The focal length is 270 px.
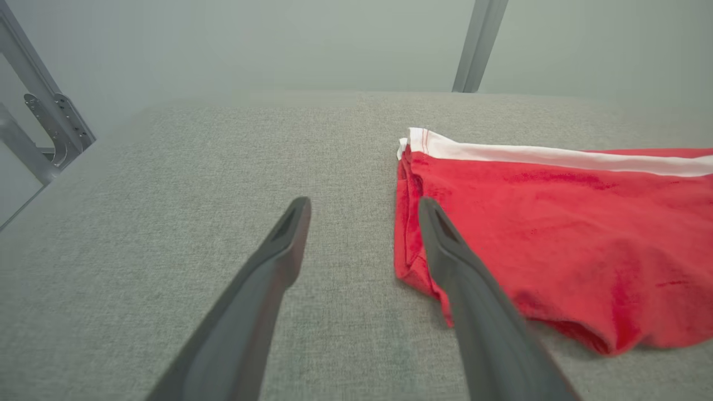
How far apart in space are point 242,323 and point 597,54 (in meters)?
0.93

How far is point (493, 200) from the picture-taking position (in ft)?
0.66

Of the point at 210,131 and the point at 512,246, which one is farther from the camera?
the point at 210,131

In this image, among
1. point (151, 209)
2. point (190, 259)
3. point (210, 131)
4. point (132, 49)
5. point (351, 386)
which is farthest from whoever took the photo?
point (132, 49)

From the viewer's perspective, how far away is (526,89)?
0.70 metres

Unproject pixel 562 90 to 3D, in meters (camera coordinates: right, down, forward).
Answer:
(0.542, -0.266, 0.705)

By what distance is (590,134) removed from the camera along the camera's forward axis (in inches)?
11.68

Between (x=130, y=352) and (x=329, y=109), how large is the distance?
0.896ft

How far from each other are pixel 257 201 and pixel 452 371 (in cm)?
16.5

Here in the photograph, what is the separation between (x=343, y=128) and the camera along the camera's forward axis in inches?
11.20

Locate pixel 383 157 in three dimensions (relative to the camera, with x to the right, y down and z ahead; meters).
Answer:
(0.024, -0.031, 0.249)

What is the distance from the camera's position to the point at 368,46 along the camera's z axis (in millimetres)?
604

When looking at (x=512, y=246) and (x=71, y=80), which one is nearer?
(x=512, y=246)

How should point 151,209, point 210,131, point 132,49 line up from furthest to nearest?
point 132,49 → point 210,131 → point 151,209

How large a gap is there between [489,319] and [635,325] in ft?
0.43

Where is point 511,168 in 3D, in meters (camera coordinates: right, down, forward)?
(0.123, -0.018, 0.218)

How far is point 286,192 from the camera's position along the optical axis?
21.3 cm

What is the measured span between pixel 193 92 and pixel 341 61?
1.187ft

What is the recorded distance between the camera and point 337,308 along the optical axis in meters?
0.15

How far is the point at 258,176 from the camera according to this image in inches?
8.90

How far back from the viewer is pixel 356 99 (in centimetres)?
34.7

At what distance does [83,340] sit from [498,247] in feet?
0.80

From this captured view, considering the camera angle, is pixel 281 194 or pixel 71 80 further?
pixel 71 80
